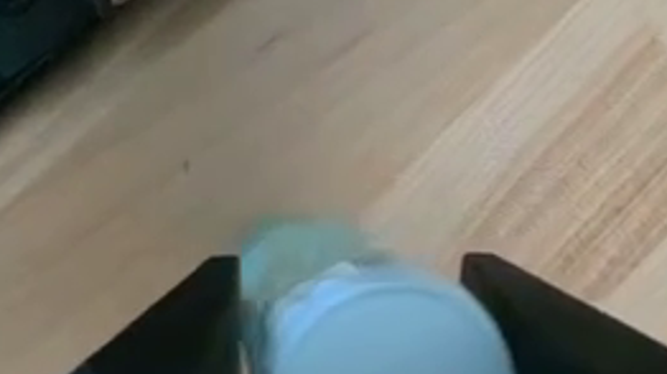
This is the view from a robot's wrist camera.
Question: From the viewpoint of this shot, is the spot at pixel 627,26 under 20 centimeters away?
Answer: Yes

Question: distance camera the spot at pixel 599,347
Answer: Approximately 8.1 centimeters

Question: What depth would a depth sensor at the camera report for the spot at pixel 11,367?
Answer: Approximately 13.6 centimeters

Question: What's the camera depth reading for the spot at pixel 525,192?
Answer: Approximately 15.8 centimeters

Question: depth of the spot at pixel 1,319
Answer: Approximately 13.5 centimeters

